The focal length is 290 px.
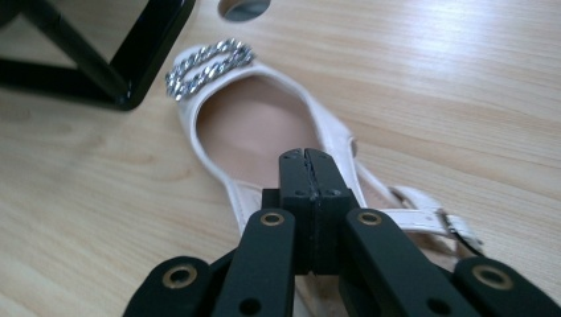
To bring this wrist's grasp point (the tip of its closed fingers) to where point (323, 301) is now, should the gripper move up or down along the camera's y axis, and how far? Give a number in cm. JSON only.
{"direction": "down", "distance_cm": 6.0}

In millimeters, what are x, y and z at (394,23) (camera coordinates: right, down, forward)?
(90, -105, 220)

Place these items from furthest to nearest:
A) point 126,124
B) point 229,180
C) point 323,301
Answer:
point 126,124 > point 229,180 > point 323,301

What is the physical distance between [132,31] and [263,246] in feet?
0.849

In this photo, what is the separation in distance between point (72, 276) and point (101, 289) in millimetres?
24

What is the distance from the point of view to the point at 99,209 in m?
0.194

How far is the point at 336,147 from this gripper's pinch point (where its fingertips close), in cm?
5.5

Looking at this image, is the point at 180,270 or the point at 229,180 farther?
the point at 229,180

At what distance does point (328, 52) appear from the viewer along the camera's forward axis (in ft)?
0.718

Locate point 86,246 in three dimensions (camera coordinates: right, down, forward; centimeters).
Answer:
(-12.5, 5.7, 18.4)

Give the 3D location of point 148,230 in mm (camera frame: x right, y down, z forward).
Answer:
(-83, 45, 182)

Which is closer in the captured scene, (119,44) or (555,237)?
(555,237)

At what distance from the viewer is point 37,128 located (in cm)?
23.5

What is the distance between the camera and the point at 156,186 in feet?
0.636

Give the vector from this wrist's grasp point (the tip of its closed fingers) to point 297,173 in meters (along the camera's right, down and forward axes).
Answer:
(-0.003, -0.003, -0.017)

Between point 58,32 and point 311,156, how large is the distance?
0.167 metres

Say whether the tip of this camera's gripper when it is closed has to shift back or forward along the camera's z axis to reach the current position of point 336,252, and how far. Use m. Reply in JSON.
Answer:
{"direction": "back", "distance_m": 0.030}

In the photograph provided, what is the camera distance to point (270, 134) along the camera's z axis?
0.188 m

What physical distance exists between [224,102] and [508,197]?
17.6 cm

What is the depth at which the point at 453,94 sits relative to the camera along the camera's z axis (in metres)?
0.188

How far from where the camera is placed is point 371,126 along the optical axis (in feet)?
0.615

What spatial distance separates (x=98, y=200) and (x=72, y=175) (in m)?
0.035

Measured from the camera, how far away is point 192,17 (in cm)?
26.1

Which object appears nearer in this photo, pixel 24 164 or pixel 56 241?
pixel 56 241

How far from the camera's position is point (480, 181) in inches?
6.38

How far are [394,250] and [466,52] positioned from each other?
0.198 meters

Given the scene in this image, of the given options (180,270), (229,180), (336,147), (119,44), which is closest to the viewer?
(180,270)
